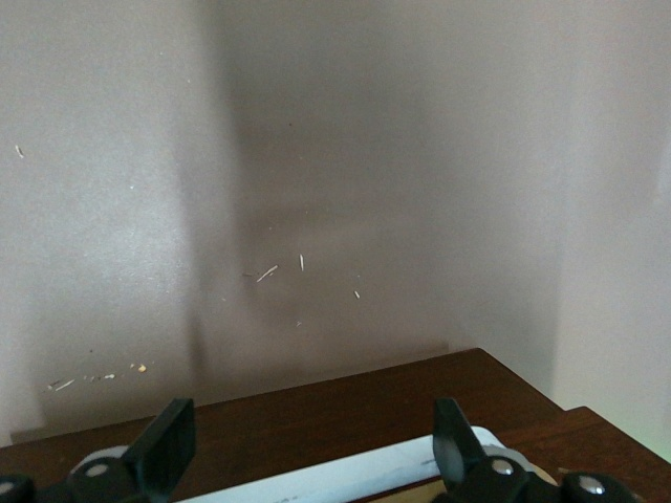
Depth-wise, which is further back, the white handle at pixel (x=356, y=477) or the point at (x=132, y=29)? The point at (x=132, y=29).
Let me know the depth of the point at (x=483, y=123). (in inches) 11 inches.
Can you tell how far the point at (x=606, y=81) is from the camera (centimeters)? 31 centimeters.
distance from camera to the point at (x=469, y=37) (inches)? 11 inches.
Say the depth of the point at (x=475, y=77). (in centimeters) 28 centimeters.
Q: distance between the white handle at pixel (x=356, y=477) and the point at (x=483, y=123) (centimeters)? 24 centimeters.
